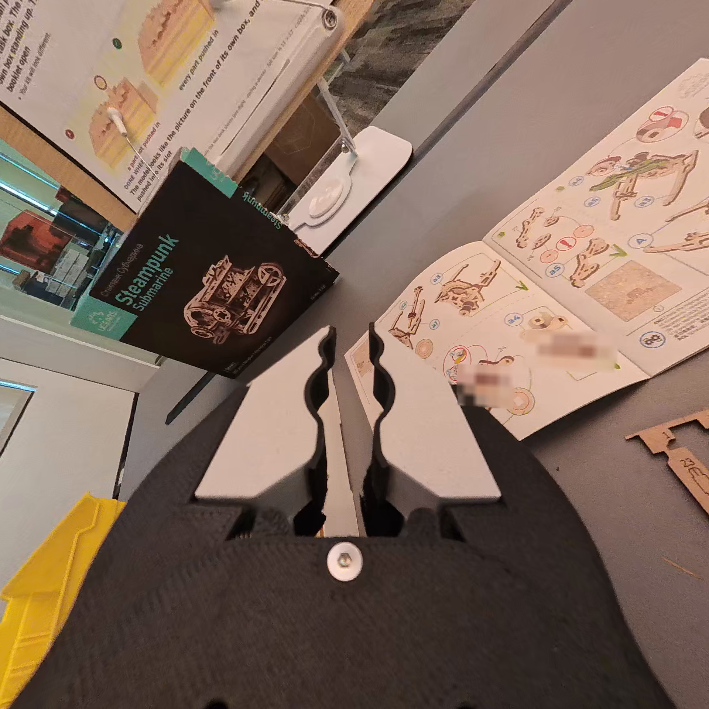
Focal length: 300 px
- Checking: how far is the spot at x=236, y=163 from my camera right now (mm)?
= 275
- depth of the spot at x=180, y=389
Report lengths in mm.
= 499
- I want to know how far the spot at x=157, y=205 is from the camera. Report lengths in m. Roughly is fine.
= 0.23
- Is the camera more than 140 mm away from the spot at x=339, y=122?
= Yes
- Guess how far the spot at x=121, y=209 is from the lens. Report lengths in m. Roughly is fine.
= 0.30
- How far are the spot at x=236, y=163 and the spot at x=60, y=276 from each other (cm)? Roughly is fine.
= 360
